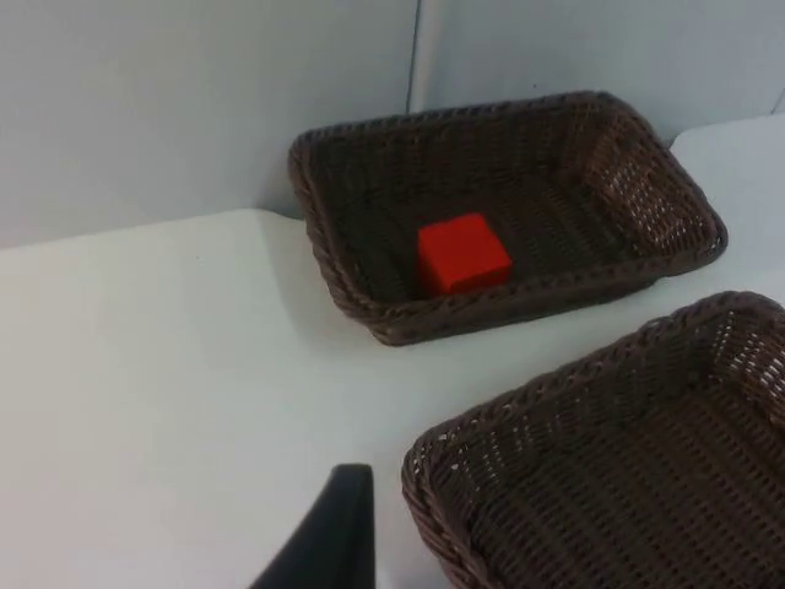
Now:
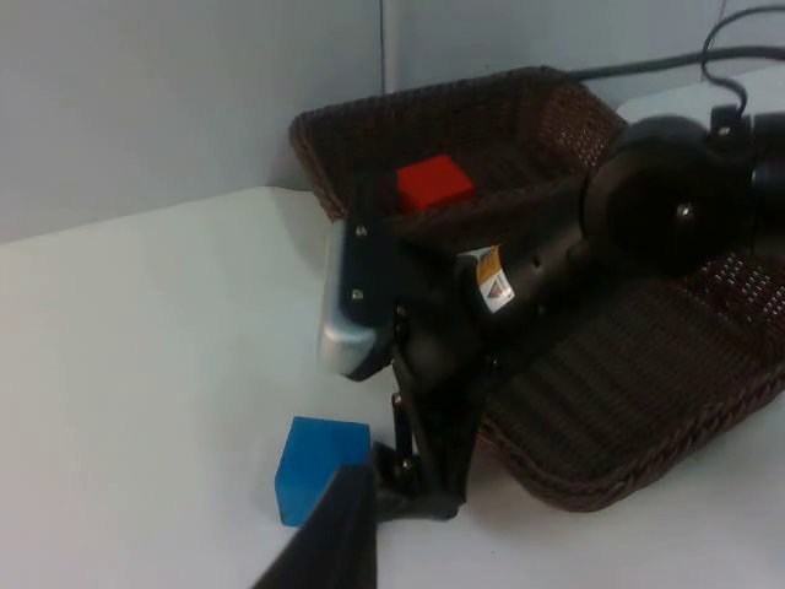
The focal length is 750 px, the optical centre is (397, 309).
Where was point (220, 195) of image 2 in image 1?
[198, 216]
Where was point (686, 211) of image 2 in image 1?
moved
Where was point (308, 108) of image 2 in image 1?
[314, 126]
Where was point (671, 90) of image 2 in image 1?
[739, 120]
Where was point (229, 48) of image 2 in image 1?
[222, 53]
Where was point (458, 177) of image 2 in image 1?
[492, 247]
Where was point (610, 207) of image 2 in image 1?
moved
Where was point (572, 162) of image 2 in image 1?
[623, 219]
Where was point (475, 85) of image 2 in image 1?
[519, 111]
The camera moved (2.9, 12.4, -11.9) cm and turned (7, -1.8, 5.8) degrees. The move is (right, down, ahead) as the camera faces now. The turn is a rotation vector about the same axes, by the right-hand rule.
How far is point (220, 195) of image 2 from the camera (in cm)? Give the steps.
Same point in image 1: (198, 216)
Lens distortion: small
With the camera's turn undone = (198, 216) rotated by (-7, 1.8, -5.8) degrees = (220, 327)
Disparity in y = 327 - 195 = 132 px
Pixels from centre = 327 - 309 = 18 px
Depth = (focal length · move down - pixels from centre · move ahead) / disparity = (750 · 12.4 - 18 · (-11.9)) / 132 = (9300 - (-214.2)) / 132 = 9514.2 / 132 = 72.1 cm
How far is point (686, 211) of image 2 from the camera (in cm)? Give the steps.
Same point in image 1: it moved, so can't triangulate
Depth ≈ 29.6 cm
